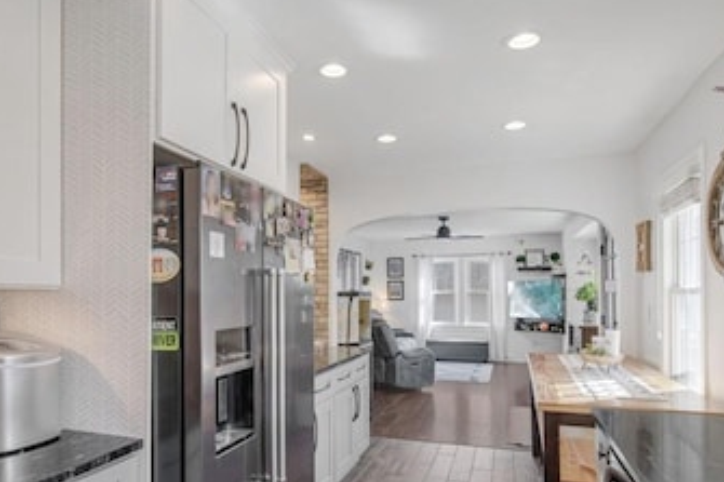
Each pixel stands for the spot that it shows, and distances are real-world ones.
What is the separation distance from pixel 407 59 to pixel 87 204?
1.64 meters

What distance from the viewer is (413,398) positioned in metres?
6.59

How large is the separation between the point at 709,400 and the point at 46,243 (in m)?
2.99

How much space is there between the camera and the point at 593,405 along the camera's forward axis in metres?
2.37

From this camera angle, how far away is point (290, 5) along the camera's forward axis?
2.16m

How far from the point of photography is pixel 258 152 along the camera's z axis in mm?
2308

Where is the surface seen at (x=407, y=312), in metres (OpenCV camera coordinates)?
(0.85, 1.45, 10.10)

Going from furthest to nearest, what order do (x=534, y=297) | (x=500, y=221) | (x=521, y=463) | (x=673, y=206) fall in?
(x=534, y=297) → (x=500, y=221) → (x=521, y=463) → (x=673, y=206)

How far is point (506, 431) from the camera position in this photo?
5.02 meters

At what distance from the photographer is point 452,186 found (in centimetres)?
469

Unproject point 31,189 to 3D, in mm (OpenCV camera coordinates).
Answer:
(-1027, -150, 1607)

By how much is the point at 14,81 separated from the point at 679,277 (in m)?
3.64

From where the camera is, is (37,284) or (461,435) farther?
(461,435)

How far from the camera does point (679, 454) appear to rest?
1494mm

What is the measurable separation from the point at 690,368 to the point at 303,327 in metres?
2.37

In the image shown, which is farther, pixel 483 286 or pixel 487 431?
pixel 483 286

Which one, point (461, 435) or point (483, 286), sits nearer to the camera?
point (461, 435)

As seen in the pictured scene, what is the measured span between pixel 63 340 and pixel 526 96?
265cm

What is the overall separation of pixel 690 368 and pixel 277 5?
9.76ft

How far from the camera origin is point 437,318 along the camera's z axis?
10.1 metres

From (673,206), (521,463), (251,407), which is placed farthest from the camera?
(521,463)

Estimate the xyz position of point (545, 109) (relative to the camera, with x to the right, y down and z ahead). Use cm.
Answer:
(109, -75, 335)

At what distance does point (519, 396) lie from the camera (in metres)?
6.65
